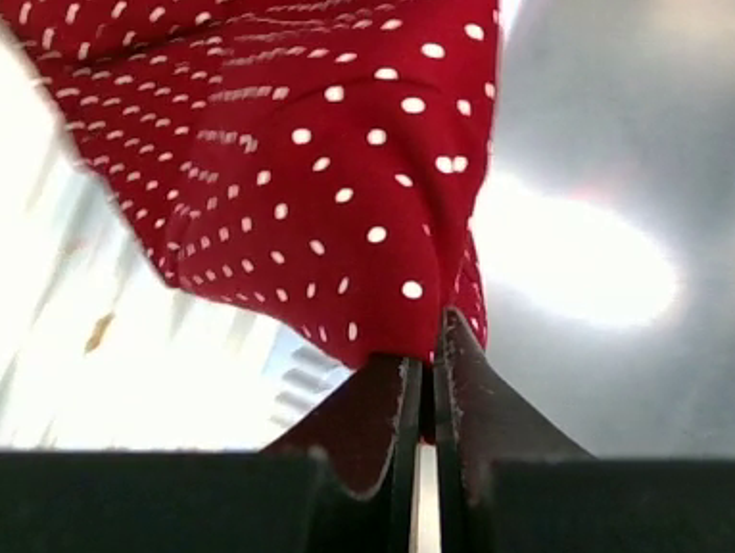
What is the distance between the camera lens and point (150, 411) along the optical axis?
13.94 inches

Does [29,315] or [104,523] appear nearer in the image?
[104,523]

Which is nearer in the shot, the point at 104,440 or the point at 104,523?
the point at 104,523

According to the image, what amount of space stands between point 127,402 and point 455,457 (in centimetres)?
30.1

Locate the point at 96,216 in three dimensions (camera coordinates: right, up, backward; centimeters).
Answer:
(-12.2, 2.8, -35.3)

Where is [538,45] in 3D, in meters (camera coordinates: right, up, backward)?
(0.080, 0.109, -0.340)

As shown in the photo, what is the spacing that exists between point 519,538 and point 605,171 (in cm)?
32.9

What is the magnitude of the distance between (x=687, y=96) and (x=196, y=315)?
25.0 cm

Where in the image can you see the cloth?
(269, 54)

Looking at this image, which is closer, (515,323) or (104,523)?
(104,523)

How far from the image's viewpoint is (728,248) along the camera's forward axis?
13.19 inches

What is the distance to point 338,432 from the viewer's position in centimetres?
8.8

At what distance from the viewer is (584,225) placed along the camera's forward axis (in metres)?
0.341

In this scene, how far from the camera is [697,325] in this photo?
0.337 m

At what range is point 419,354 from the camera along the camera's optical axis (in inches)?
4.65

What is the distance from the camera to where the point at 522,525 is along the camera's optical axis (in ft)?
0.109

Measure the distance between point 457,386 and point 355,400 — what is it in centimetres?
1.4

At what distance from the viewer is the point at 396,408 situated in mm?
95
